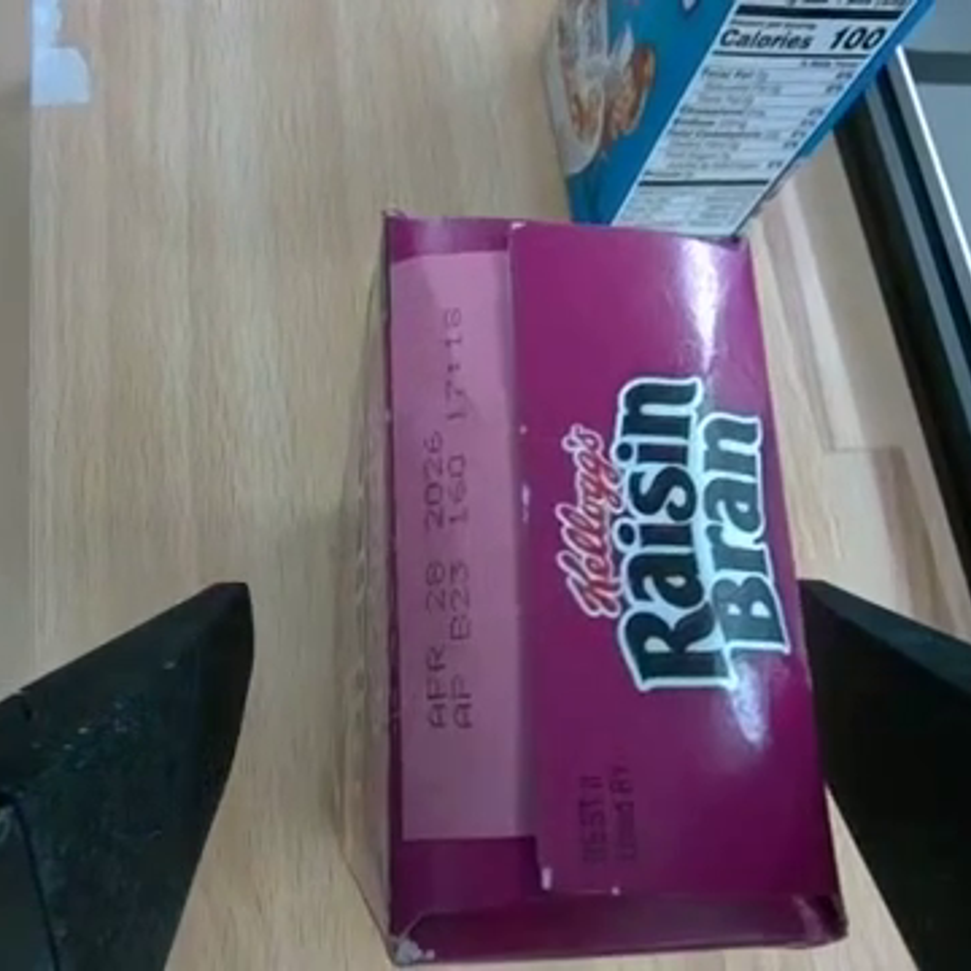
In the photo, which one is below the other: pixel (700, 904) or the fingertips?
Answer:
Pixel (700, 904).
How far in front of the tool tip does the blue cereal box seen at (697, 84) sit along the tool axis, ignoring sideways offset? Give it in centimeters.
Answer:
9.7cm.
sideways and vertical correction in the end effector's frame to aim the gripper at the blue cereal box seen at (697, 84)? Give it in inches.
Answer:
Right 1.5in, up 2.7in.
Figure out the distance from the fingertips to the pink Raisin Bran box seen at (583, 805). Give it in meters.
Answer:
0.035m.
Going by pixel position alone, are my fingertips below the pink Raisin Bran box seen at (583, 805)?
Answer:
No.
